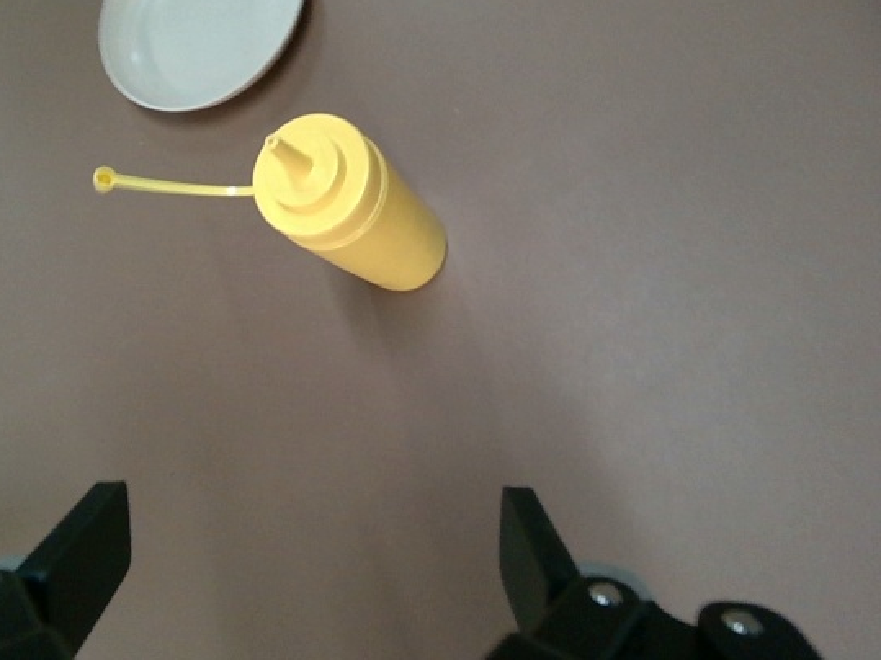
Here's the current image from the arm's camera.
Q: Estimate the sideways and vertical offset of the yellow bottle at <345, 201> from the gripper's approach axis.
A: The gripper should go 0.5 centimetres to the right and 7.6 centimetres up.
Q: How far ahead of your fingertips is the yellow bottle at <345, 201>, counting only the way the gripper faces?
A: 13.4 centimetres or so.
